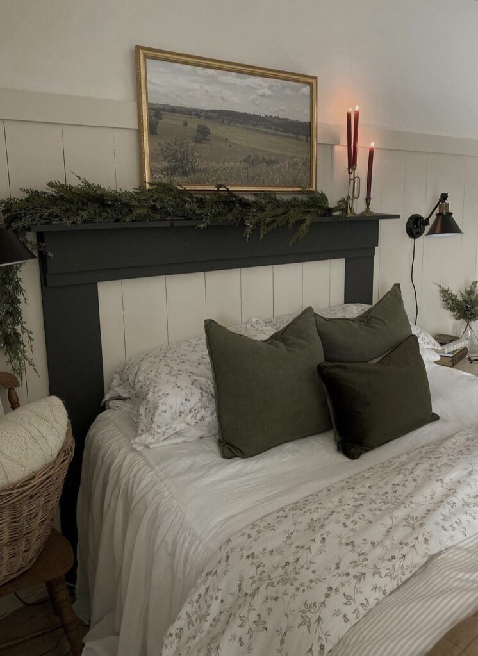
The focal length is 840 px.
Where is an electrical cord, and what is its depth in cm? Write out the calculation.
Pixel: (414, 284)
Endpoints: (413, 240), (416, 323)
Apparent size = sqrt((416 - 413)^2 + (323 - 240)^2) = 83 px
True size: about 39.0 cm
Distance = focal length * true size / apparent size = 840 * 39.0 / 83 = 394.7 cm
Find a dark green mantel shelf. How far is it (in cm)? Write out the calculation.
Pixel: (186, 224)
Endpoints: (33, 227), (398, 216)
Apparent size = sqrt((398 - 33)^2 + (227 - 216)^2) = 365 px
True size: about 126.6 cm
Distance = focal length * true size / apparent size = 840 * 126.6 / 365 = 291.4 cm
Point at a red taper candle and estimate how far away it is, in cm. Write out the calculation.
Pixel: (355, 135)
Endpoints: (354, 166), (357, 105)
Apparent size = sqrt((357 - 354)^2 + (166 - 105)^2) = 61 px
True size: about 24.5 cm
Distance = focal length * true size / apparent size = 840 * 24.5 / 61 = 337.4 cm
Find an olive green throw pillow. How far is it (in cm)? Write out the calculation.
Pixel: (268, 386)
Endpoints: (248, 457), (308, 307)
Apparent size = sqrt((308 - 248)^2 + (457 - 307)^2) = 162 px
True size: about 52.4 cm
Distance = focal length * true size / apparent size = 840 * 52.4 / 162 = 271.7 cm
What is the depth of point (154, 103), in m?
2.990
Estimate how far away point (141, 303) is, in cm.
307.5
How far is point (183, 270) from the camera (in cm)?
310.0
